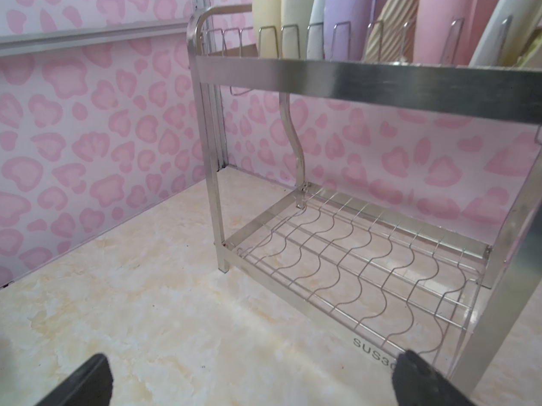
**Tell me if point (x=77, y=52) is beyond 300 mm from the camera. Answer in JSON.**
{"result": true}

**Find the distance between point (x=6, y=311) and the camera. Report lengths in millimeters. Answer in JSON.**
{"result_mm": 490}

**Distance, point (x=331, y=243) to point (x=77, y=52) in millimeters? Answer in JSON.**
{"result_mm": 667}

**Judging from the image, how far is point (x=6, y=311) from point (x=335, y=154) in millimeters? Answer in JSON.**
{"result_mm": 746}

**Guess how far point (x=149, y=236) is from the lens. Report lengths in millimeters. Answer in JSON.**
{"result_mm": 659}

**Which is farther from the spot the photo was taken from, point (x=335, y=154) or point (x=331, y=243)? Answer in JSON.**
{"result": "point (x=335, y=154)"}

**What's the camera's distance to point (x=130, y=227) in millimeters? Answer in JSON.**
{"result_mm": 690}

**depth of point (x=412, y=134)
Report lengths in millimeters. Answer in JSON.**
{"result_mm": 602}

